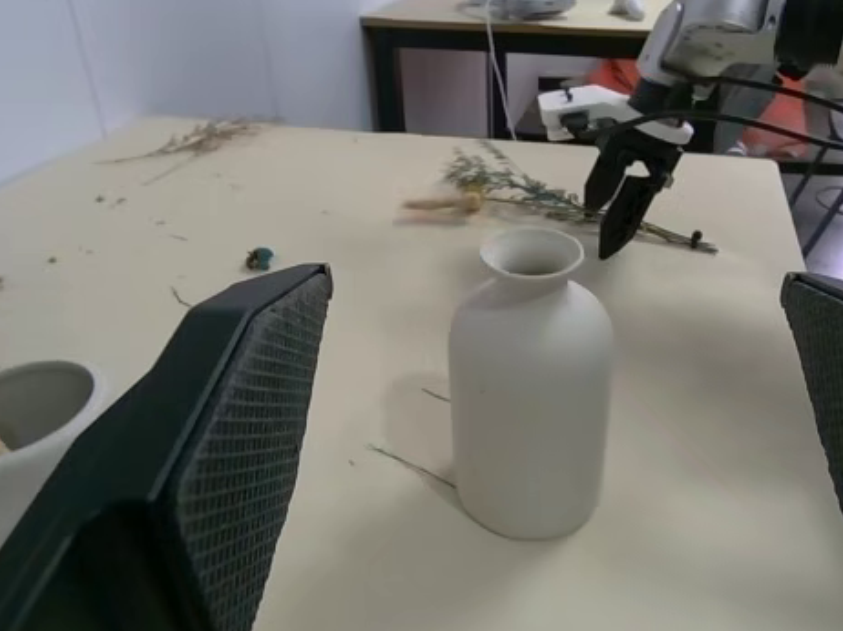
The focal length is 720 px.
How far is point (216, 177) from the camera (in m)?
0.729
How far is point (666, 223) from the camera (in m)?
0.612
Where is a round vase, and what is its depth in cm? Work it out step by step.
Location: (531, 331)
Edge pixels: (530, 228), (530, 538)
Size in the image = 538 - 228 = 310 px
True size: about 13.9 cm
Depth = focal length * true size / size in the image = 720 * 13.9 / 310 = 32.3 cm
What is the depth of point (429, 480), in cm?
35.7
